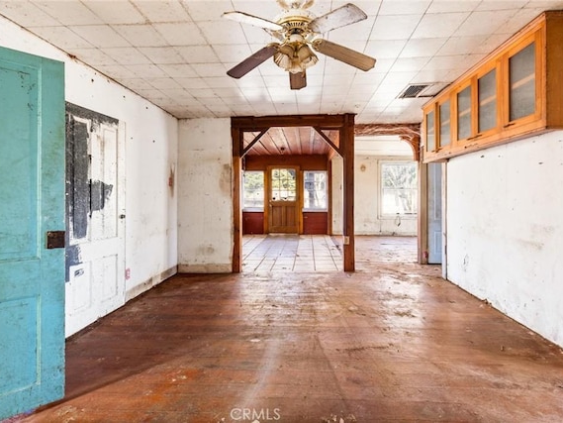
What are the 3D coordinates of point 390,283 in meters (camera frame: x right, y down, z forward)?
(1.57, 1.04, 4.45)

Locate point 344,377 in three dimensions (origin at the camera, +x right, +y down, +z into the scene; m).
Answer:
(0.44, 1.14, 2.14)

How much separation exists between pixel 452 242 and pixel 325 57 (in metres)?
3.15

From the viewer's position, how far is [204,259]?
17.5 feet

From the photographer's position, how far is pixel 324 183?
10542mm

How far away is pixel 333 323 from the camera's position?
309 centimetres

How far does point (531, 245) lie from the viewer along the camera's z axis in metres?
2.78

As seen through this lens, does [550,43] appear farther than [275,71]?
No

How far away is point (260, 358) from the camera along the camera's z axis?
95.8 inches

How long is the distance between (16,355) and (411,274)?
474 cm

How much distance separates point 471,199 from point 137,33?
158 inches

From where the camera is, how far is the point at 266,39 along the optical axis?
8.70 feet

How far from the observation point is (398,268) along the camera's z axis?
5.35 metres

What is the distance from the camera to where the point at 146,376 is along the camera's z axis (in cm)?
221

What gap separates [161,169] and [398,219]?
300 inches

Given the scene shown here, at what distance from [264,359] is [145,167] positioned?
3.07 metres

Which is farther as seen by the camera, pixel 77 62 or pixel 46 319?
pixel 77 62

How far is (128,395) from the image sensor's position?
79.1 inches

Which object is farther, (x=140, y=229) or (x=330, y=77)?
(x=140, y=229)

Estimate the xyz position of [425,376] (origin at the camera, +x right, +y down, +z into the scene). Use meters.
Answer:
(1.00, 1.14, 2.12)

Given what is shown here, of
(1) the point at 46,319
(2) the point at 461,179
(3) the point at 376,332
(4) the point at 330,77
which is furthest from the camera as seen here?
(2) the point at 461,179

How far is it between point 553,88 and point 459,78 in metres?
1.47

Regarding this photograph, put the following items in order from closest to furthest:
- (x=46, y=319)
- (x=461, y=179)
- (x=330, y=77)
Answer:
(x=46, y=319) → (x=330, y=77) → (x=461, y=179)
